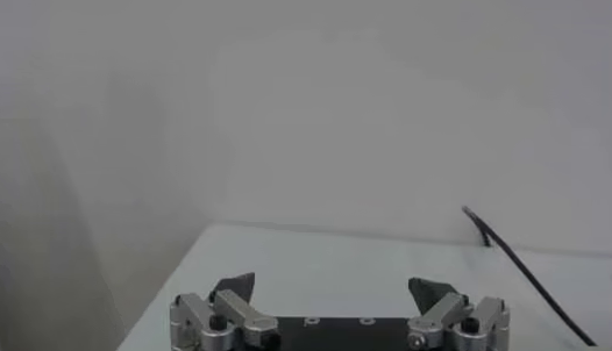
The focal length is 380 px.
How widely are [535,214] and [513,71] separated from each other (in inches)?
8.89

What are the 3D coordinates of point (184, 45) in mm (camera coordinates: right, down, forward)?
(-160, -170, 511)

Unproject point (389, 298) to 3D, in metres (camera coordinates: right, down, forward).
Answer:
(0.102, 0.151, 0.462)

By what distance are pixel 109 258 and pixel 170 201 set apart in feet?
0.527

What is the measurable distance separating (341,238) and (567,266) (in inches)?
13.44

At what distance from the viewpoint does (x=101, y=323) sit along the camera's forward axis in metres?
0.696

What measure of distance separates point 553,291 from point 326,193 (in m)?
0.340

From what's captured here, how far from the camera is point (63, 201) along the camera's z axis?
611mm

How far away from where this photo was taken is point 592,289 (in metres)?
0.505

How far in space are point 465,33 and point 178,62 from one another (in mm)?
375

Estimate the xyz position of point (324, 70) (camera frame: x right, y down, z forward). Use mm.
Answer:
(24, -140, 517)

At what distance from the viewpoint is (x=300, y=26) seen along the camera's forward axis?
49.7cm

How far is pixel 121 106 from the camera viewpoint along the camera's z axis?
21.74 inches

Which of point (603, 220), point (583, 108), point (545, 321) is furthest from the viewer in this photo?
point (603, 220)

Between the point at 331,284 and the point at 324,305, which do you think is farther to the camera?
the point at 331,284

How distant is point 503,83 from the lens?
1.660 ft

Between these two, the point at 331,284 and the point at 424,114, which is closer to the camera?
the point at 331,284

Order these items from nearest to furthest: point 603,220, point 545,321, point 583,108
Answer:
point 545,321 < point 583,108 < point 603,220

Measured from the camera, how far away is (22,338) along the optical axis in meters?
0.720

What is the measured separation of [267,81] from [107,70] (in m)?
0.217

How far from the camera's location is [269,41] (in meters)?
0.506

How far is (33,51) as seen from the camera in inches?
20.50

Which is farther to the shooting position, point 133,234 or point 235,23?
point 133,234
